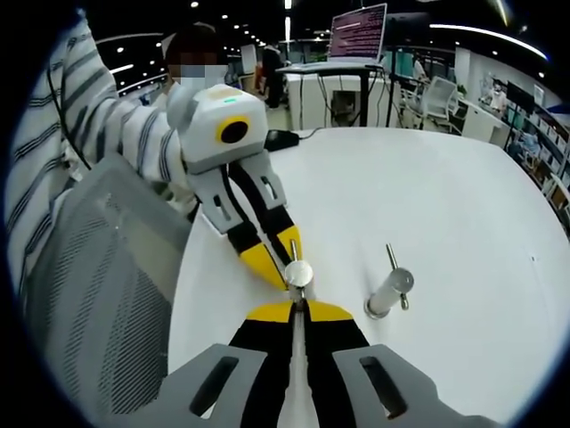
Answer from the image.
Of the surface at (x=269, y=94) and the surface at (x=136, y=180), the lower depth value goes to the surface at (x=136, y=180).
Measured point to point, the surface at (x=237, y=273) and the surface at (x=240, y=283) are 1.3cm apart.
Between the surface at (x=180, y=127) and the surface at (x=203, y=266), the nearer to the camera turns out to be the surface at (x=180, y=127).
